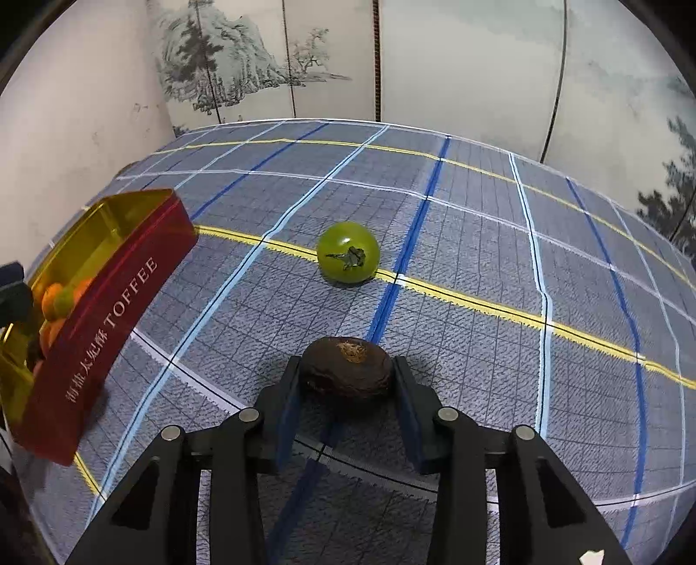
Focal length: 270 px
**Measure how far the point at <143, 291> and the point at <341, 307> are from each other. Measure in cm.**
14.7cm

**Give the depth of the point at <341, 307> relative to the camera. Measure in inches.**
6.1in

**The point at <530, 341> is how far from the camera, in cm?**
13.1cm

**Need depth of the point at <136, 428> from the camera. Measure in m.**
0.106m

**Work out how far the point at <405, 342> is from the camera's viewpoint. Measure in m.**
0.138m

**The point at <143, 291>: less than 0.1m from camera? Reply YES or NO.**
NO

